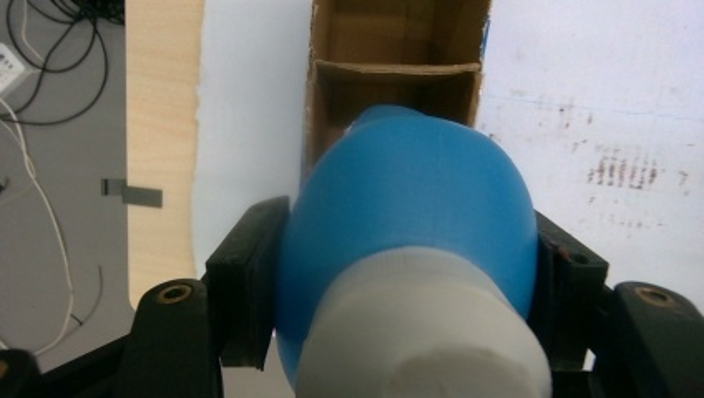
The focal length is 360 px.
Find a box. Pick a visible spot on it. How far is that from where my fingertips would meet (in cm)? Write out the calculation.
Where the fingertips would meet: at (383, 223), depth ≈ 11.4 cm
Box: at (397, 48), depth ≈ 35.1 cm
Forward = object depth - fingertip depth = 35.1 - 11.4 = 23.7 cm
Right of the fingertips ≈ 3.5 cm
Down from the fingertips ≈ -15.5 cm
Total distance = sqrt(forward^2 + right^2 + down^2) = sqrt(23.7^2 + 3.5^2 + (-15.5)^2) = 28.5 cm
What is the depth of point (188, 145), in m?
0.395
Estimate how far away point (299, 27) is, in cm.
35.9
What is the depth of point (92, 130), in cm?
105.1
